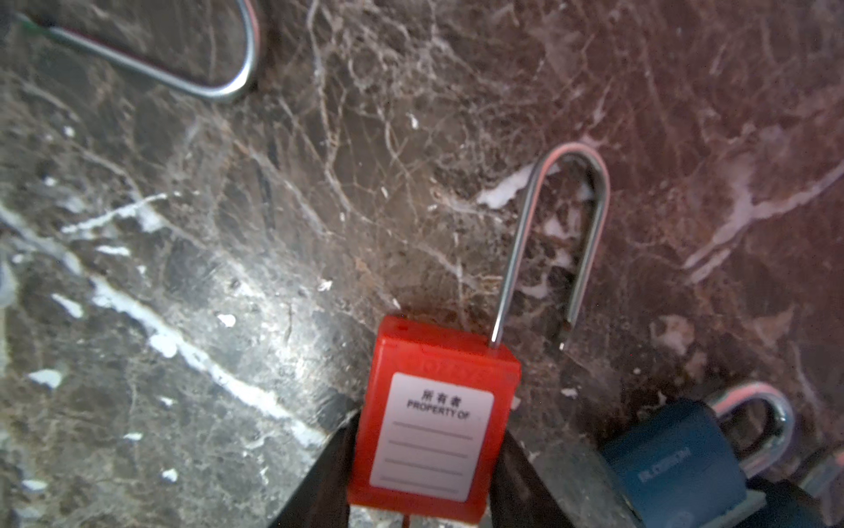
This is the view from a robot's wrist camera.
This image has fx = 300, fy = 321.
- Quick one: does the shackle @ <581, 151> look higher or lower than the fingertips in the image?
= higher
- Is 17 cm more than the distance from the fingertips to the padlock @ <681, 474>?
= yes
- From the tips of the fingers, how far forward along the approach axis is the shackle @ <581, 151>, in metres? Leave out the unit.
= 0.031
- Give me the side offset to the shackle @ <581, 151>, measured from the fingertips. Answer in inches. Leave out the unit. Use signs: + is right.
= 2.0
